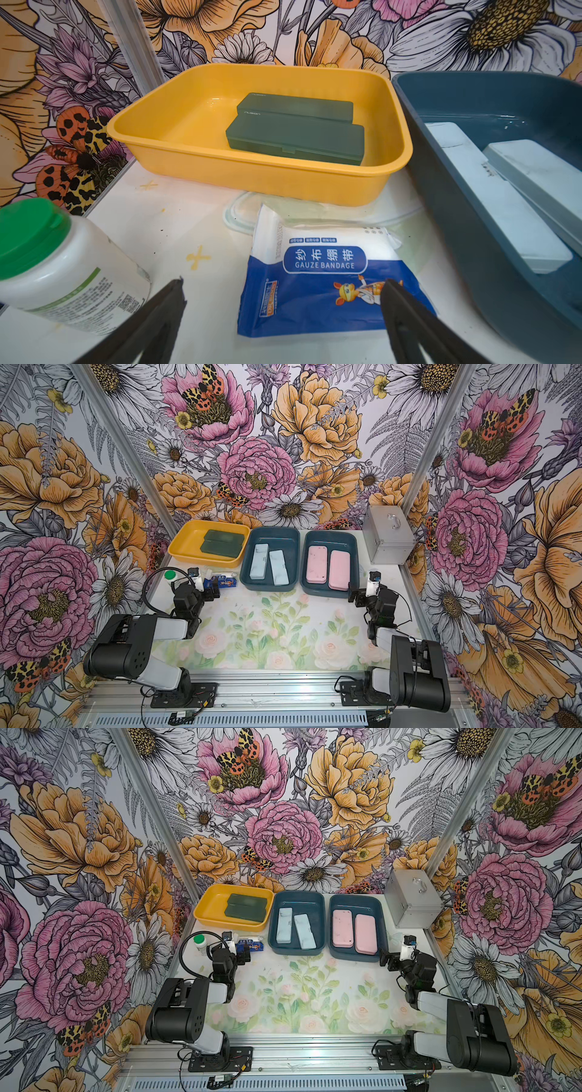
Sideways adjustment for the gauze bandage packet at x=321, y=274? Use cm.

right: 2.7

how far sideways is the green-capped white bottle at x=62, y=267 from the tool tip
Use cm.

left: 12.2

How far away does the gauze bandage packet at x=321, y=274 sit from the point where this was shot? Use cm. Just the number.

15.0

